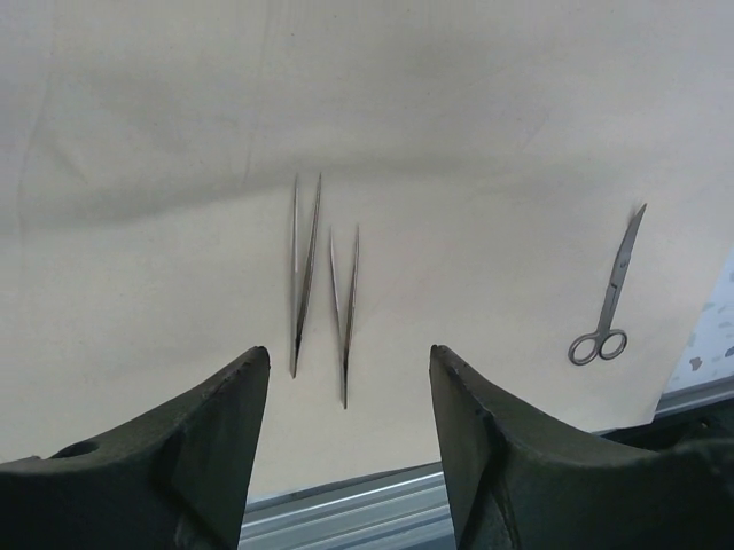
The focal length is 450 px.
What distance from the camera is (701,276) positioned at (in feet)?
1.160

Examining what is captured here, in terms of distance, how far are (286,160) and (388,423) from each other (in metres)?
0.208

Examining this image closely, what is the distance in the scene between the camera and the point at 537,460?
0.059 meters

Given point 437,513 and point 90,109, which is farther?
point 437,513

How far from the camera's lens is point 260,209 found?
23.8 cm

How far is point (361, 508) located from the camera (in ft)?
1.223

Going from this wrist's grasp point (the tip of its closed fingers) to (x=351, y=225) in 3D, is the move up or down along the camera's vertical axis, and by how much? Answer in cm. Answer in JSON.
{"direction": "up", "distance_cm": 5.5}

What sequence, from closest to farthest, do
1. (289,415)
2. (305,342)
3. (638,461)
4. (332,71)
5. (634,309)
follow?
(638,461), (332,71), (305,342), (289,415), (634,309)

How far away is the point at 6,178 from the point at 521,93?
0.259m

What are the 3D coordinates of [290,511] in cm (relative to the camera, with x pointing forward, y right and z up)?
(35.1, -6.6, -18.4)

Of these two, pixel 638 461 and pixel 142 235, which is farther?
pixel 142 235

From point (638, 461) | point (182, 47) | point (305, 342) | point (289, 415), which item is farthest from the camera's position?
point (289, 415)

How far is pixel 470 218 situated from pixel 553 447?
21.7 cm

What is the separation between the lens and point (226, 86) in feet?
0.679

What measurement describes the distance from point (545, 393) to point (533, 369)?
3.3 centimetres

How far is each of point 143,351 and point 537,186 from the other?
0.255 meters

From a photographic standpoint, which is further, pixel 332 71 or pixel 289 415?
pixel 289 415

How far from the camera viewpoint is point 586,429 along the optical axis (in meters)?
0.406

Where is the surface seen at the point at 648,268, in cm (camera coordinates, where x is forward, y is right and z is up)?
(33.3, 20.6, 0.8)

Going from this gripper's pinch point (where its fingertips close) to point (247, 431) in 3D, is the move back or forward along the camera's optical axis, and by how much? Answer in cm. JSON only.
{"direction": "back", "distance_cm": 2.8}

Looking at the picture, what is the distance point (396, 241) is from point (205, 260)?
0.108 metres

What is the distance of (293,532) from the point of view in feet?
1.189

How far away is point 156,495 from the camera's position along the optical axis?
0.225ft

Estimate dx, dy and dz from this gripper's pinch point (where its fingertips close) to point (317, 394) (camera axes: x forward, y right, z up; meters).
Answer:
(0.157, -0.031, -0.055)

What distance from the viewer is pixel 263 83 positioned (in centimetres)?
21.0

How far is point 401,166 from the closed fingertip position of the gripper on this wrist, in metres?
0.134

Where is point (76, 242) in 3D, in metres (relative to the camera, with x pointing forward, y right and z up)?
(0.221, -0.149, 0.018)
